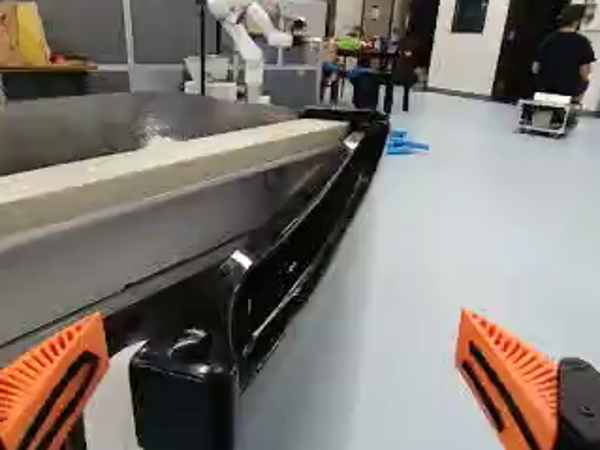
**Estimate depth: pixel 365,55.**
247.6in

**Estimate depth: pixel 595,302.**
71.6in

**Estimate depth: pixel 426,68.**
325.0in

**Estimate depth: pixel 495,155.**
160.0in

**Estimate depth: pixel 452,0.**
293.6in

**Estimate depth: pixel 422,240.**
90.2in

